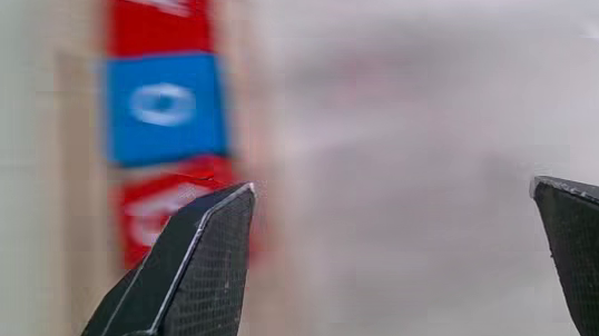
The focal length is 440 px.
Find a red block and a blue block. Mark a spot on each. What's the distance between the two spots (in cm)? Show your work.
Red block: at (159, 7), depth ≈ 13.3 cm
Blue block: at (164, 107), depth ≈ 12.4 cm
Difference across the image ≈ 3.2 cm
Depth difference = 13.3 - 12.4 = 0.9 cm
Total distance = √(difference across the image² + depth difference²) = √(3.2² + 0.9²) = 3.3 cm
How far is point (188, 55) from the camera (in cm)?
13.0
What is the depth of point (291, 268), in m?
0.122
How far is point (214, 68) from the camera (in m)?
0.132
